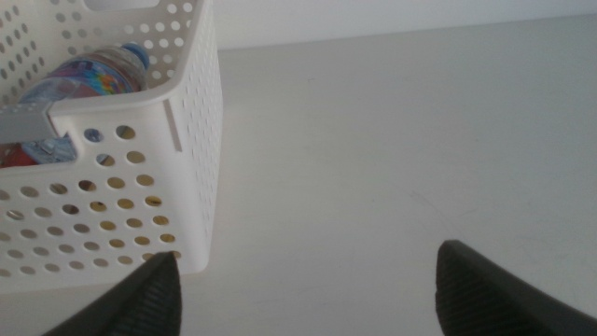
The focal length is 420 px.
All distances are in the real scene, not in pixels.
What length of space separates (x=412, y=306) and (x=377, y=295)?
0.022m

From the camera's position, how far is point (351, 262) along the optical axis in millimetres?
285

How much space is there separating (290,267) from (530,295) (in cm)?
21.1

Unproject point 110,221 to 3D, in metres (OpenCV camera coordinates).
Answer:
(-0.107, 0.028, 0.237)

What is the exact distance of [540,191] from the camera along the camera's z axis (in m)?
0.329

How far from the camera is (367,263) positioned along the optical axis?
0.931 feet

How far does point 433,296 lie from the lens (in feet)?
0.857

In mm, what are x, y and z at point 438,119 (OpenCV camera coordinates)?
(134, -50, 418)

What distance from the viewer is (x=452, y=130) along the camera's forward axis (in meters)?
0.403

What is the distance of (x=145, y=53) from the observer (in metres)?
0.408

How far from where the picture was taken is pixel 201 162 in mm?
264

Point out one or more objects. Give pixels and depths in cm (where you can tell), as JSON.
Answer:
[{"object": "small clear blue-capped water bottle", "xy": [82, 76]}, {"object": "white perforated plastic basket", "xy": [139, 148], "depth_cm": 20.5}]

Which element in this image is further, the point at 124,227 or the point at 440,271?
the point at 124,227

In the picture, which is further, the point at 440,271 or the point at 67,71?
the point at 67,71

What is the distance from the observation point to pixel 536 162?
357mm

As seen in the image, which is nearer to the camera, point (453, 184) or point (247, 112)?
point (453, 184)

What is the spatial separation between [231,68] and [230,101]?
89 mm

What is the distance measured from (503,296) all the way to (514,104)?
401 mm
